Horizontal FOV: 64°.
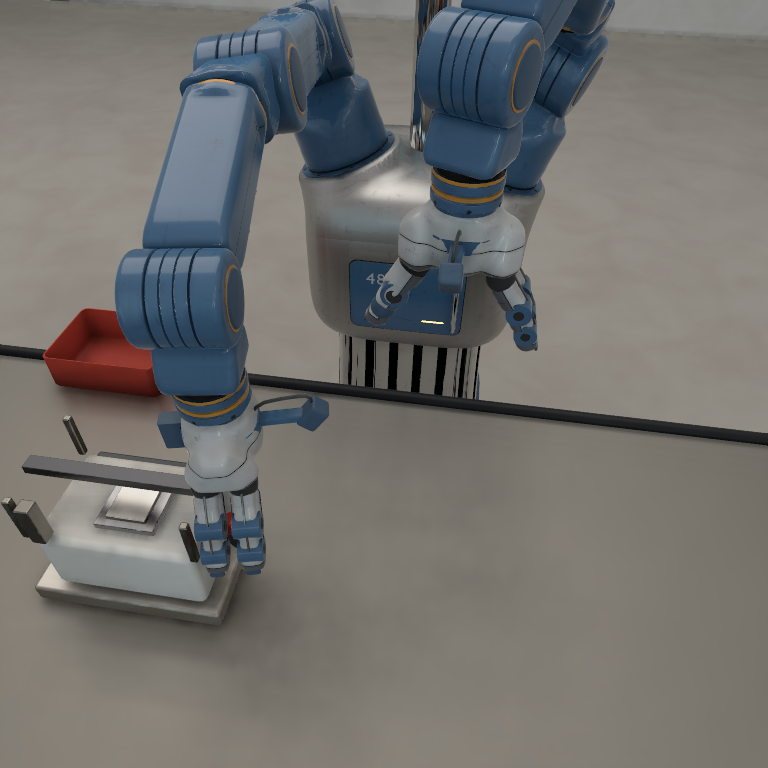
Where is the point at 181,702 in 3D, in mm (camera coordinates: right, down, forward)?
(-190, 299, 582)

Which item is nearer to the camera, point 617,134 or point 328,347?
point 328,347

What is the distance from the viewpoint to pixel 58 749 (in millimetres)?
551

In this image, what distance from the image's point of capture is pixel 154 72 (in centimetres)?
460.7

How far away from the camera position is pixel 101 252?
2.755 meters

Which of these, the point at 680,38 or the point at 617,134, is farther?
the point at 680,38

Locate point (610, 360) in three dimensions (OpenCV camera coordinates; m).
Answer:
(0.829, -0.086, 2.266)

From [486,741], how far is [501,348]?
1837 millimetres

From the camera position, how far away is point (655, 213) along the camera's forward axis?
10.185 ft

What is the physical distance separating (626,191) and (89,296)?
2.679 meters

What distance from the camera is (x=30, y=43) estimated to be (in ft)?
16.754

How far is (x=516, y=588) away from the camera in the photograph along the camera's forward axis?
672mm

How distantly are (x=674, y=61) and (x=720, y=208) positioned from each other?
2611mm

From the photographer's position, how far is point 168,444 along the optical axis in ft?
1.707

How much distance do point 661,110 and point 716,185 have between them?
113.9 centimetres

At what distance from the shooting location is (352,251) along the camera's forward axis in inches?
37.35

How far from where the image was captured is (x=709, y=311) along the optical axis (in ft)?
8.199

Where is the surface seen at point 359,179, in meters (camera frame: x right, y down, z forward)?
(-0.037, -0.306, 0.926)

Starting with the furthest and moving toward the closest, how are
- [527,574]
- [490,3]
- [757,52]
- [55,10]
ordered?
1. [55,10]
2. [757,52]
3. [527,574]
4. [490,3]

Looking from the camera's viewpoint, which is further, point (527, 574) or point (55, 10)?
point (55, 10)

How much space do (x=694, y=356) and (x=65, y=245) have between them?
2.686 m

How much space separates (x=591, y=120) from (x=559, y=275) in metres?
1.930

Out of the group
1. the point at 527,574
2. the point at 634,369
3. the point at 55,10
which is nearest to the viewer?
the point at 527,574
